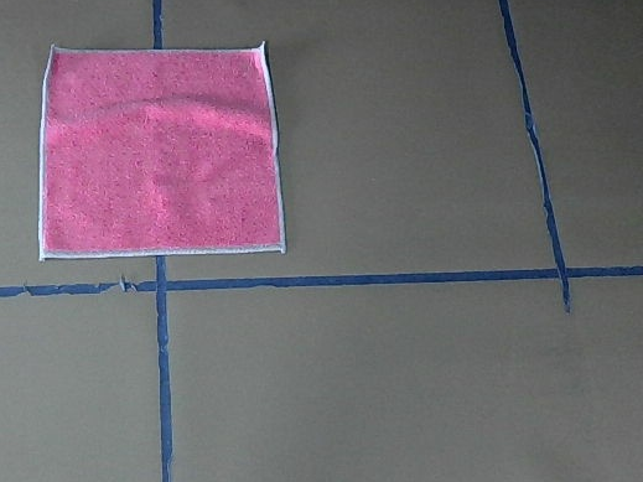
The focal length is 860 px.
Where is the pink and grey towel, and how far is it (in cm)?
(144, 151), 88.8 cm
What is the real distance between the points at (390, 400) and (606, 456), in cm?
20.0
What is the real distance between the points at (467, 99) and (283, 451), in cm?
42.7
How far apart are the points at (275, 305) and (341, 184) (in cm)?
14.9
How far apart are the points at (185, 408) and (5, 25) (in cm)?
46.6
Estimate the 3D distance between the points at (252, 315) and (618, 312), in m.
0.364
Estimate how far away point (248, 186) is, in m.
0.882
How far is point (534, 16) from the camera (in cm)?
98.7
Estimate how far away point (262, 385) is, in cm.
79.6
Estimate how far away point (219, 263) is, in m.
0.845
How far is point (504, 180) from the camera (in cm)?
89.7
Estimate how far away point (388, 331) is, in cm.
82.3
